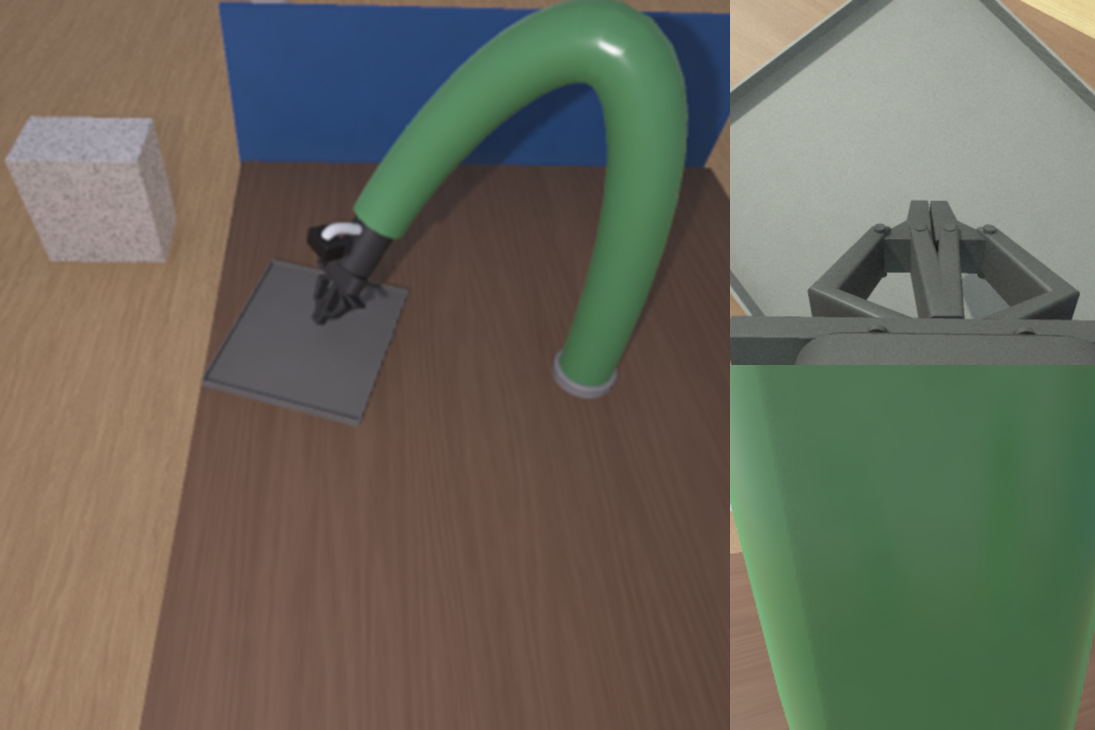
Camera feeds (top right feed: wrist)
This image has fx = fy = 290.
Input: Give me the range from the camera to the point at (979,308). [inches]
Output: about 6.6in
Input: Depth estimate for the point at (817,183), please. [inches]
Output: about 6.9in
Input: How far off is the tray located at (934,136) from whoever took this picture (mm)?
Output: about 184mm
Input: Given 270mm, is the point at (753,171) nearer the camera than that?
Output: yes
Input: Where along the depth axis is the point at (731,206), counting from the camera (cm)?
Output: about 17.2cm
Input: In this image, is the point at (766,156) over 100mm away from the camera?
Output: yes
